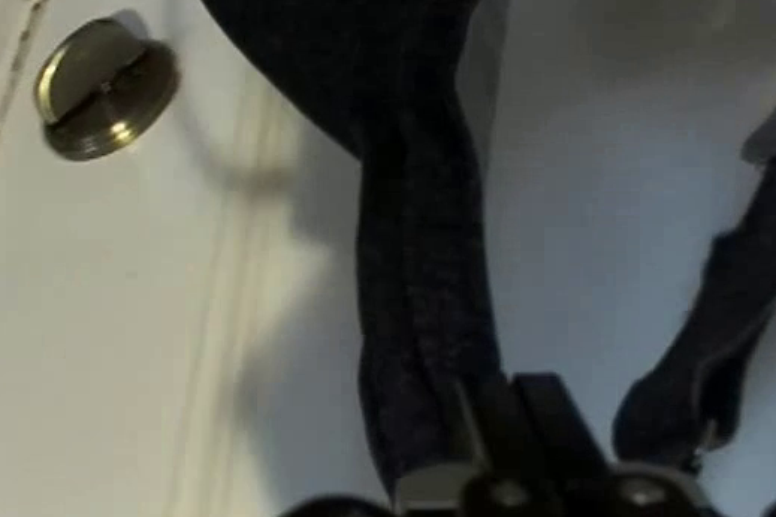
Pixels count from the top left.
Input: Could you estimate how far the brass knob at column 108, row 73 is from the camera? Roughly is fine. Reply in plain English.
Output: The brass knob at column 108, row 73 lies at roughly 0.44 m from the camera.
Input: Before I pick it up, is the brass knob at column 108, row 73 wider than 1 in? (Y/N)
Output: Y
